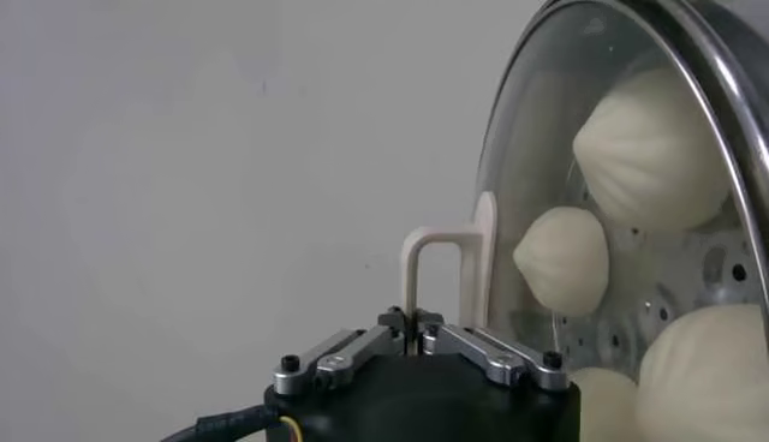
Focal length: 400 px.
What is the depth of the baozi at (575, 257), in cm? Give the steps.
Actual size ≈ 5.9 cm
Opposite edges: (529, 284), (605, 241)
Size in the image = √((605 − 529)² + (284 − 241)²) = 87 px
Depth = focal length × actual size / size in the image = 400 × 5.9 / 87 = 27.1 cm
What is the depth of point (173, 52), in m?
0.451
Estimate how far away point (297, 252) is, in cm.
50.8
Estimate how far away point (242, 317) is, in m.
0.529
